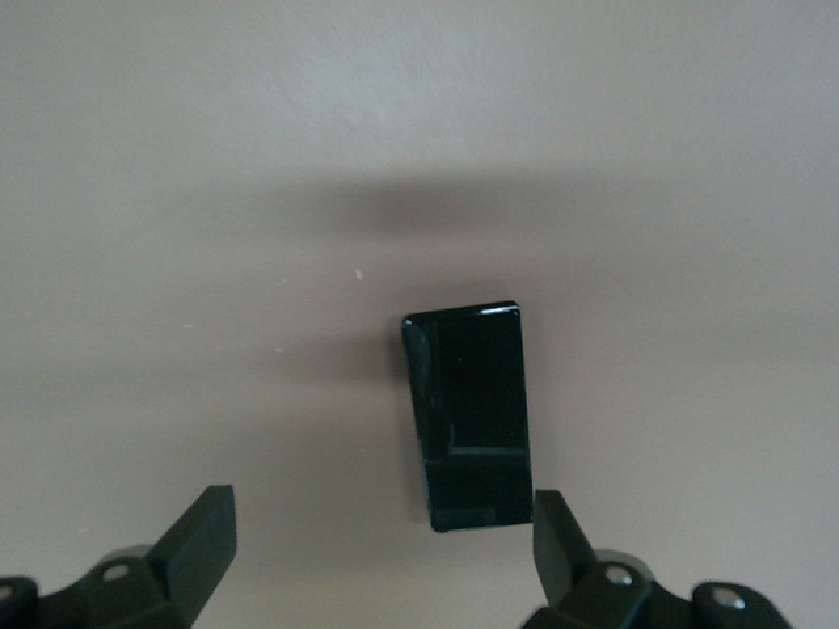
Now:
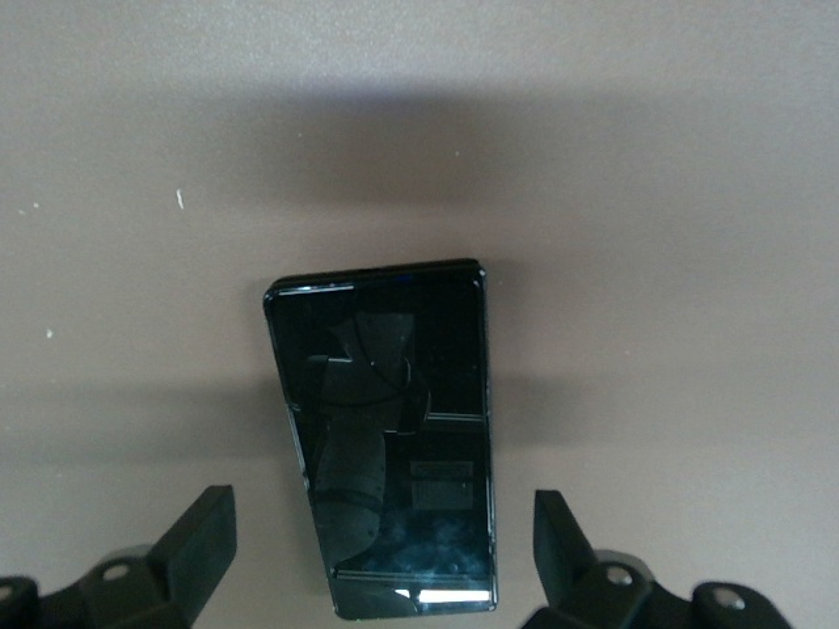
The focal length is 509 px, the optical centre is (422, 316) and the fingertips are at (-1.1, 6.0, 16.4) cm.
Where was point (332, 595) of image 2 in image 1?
[431, 518]
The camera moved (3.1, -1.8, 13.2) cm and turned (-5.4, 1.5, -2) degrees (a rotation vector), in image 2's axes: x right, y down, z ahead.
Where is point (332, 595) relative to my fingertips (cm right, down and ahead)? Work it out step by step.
Same point in image 1: (431, 518)
Lens distortion: small
Without the rotation = (431, 518) rotated by (5.4, -1.5, 2) degrees = (412, 464)
Shift in y = 464 - 595 = -131 px
Pixels from centre = 464 - 316 = 148 px
Depth = (focal length × move down - pixels from centre × move ahead) / shift = (509 × (-1.8) - 148 × 13.2) / (-131) = (-916.2 - 1953.6) / (-131) = -2869.8 / (-131) = 21.9 cm
Right of the camera = (x - centre x) × depth / focal length = (332 - 422) × 21.9 / 509 = -3.9 cm
Down from the camera = (y - centre y) × depth / focal length = (595 - 316) × 21.9 / 509 = 12.0 cm
Offset = (right, down, depth) - fingertips = (-3.9, 12.0, 21.9) - (-1.1, 6.0, 16.4) = (-2.8, 6.0, 5.5) cm
Between the fingers? no
